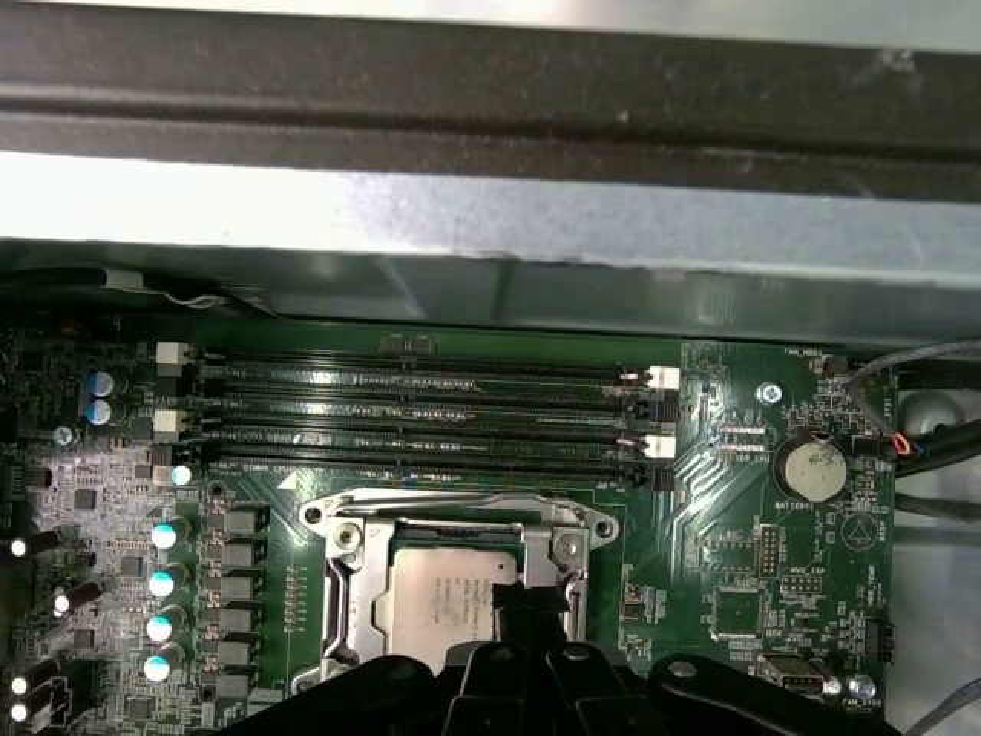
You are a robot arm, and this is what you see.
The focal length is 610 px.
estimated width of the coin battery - 0.9 inches
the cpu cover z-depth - 7.5 inches
